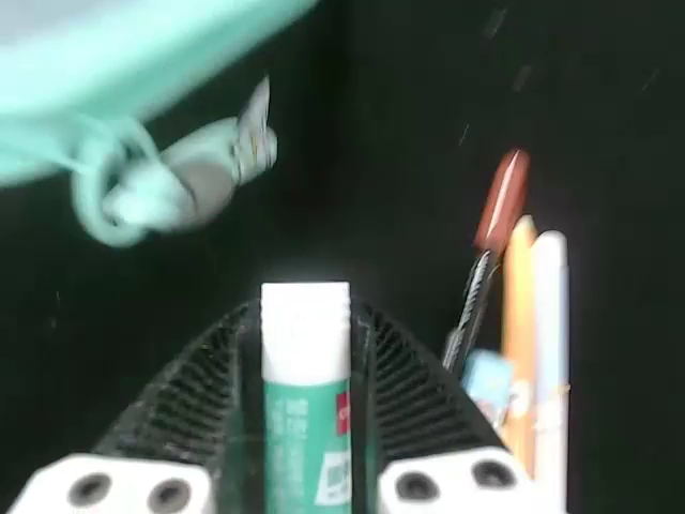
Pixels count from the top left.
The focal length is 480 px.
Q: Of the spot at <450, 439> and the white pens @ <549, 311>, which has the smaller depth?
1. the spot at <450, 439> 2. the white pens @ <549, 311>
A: 1
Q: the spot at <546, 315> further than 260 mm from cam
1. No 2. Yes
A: 1
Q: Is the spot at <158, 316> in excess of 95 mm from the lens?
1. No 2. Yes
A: 2
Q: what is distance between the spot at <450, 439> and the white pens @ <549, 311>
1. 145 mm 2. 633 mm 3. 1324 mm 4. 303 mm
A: 1
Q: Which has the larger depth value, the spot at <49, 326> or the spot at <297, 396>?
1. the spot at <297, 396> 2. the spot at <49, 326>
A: 2
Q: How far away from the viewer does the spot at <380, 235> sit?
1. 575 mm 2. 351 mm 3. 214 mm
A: 3
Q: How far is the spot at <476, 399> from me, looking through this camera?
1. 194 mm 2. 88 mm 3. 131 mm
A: 1
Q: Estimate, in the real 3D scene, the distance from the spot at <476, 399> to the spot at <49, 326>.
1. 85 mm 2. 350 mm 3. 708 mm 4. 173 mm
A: 4
